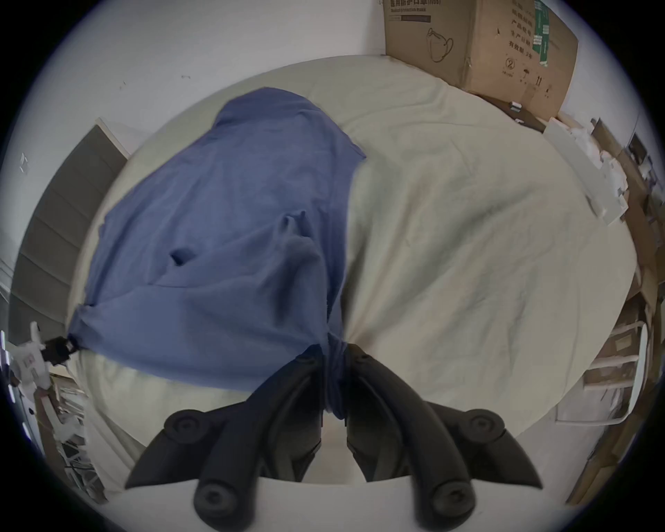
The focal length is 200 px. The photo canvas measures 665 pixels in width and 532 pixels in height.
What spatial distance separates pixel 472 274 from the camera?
0.421 feet

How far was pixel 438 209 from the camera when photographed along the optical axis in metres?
0.154

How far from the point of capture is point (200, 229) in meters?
0.178

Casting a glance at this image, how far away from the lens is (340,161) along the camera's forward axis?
185 mm

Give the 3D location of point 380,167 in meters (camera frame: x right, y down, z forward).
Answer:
(0.049, -0.101, 0.180)

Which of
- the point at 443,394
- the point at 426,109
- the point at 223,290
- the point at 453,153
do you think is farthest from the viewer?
the point at 426,109

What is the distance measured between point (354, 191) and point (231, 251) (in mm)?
120

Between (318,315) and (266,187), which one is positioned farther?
(266,187)

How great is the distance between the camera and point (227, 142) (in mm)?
238

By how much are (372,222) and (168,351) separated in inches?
8.27

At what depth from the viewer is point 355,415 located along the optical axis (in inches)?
2.85

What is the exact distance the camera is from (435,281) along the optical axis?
13.1cm

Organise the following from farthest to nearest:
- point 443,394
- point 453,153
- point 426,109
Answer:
point 426,109 > point 453,153 > point 443,394

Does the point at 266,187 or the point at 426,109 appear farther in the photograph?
the point at 426,109

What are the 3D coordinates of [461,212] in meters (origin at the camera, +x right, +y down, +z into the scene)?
(0.117, -0.049, 0.150)

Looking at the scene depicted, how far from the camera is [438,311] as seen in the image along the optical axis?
123 millimetres

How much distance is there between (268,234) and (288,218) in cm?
2.2

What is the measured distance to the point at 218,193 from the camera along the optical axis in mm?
197

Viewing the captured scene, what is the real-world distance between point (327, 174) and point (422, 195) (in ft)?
0.304

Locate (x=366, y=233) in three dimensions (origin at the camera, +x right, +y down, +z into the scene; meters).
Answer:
(0.027, -0.026, 0.152)

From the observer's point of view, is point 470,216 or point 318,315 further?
point 470,216

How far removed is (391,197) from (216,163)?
238 mm

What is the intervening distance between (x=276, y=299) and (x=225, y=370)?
0.226ft
